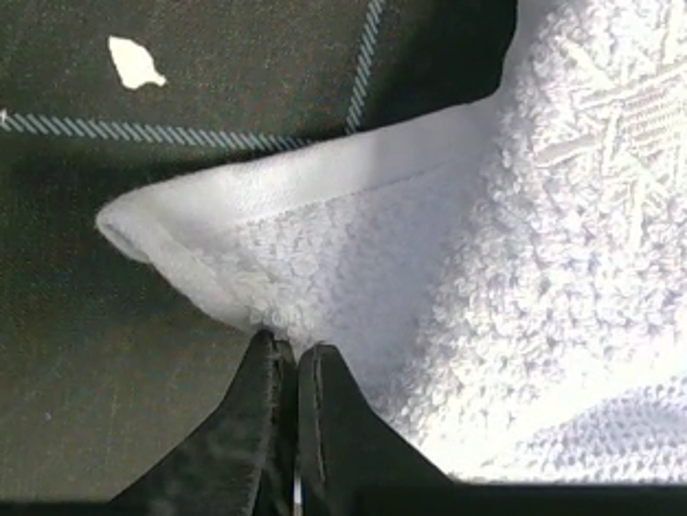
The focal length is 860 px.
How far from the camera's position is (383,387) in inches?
5.99

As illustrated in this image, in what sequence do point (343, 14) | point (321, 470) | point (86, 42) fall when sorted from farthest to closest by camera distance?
point (343, 14), point (86, 42), point (321, 470)

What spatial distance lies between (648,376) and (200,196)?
0.282 ft

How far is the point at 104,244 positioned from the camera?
0.512 feet

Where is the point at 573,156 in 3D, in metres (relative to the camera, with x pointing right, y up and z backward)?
(0.041, 0.018, -0.153)

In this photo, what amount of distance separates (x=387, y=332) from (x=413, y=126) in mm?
42

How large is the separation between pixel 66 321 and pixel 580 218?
9.4 cm

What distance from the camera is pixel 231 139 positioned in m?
0.16

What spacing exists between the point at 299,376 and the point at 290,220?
4.8cm

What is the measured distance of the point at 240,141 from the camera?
163mm

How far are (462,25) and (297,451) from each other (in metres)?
0.11

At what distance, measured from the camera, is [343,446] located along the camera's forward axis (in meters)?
0.10

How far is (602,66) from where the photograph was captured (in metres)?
0.15

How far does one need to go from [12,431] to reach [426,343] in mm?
79

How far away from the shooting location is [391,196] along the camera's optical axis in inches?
6.84

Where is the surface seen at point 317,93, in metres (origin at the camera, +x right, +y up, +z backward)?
(-0.005, 0.032, -0.167)

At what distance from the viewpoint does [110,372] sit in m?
0.17

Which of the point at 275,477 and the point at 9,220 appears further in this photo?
the point at 9,220

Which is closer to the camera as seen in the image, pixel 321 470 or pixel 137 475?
pixel 321 470

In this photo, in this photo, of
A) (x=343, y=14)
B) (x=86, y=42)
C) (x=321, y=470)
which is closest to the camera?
(x=321, y=470)

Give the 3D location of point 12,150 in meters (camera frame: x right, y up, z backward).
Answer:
(-0.056, 0.018, -0.143)

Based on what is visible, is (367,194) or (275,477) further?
(367,194)

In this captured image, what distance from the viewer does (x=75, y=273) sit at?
0.509 feet
